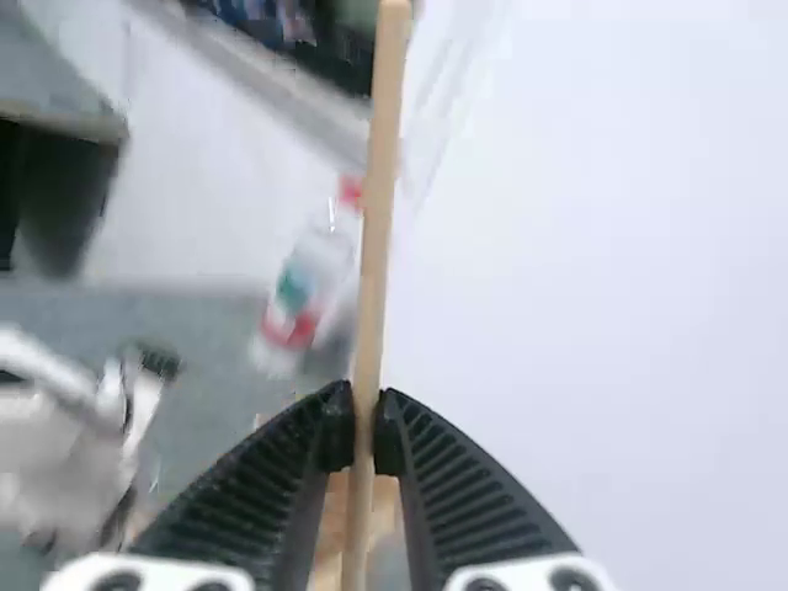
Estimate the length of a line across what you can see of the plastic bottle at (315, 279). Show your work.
True size ~ 6.4 cm
Edges: (284, 264), (338, 291)
Apparent size = sqrt((338 - 284)**2 + (291 - 264)**2) = 60 px
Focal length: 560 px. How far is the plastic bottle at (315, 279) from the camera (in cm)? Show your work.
Distance from the camera = focal length * true size / apparent size = 560 * 6.4 / 60 = 59.7 cm
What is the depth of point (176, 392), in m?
0.550
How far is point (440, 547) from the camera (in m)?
0.083
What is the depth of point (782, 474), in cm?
39.1
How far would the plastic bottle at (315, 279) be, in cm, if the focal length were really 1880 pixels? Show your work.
Distance from the camera = focal length * true size / apparent size = 1880 * 6.4 / 60 = 200.5 cm
